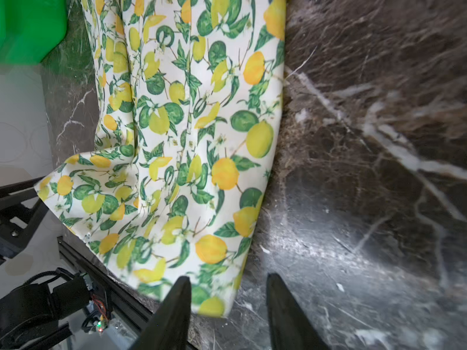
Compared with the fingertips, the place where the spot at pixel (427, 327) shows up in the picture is lower.
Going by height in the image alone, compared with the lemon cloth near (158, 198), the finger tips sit lower.
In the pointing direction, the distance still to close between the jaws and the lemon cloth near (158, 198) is 126 mm.
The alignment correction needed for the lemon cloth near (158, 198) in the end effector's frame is 82 mm to the left and 36 mm down.
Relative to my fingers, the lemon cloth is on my left.
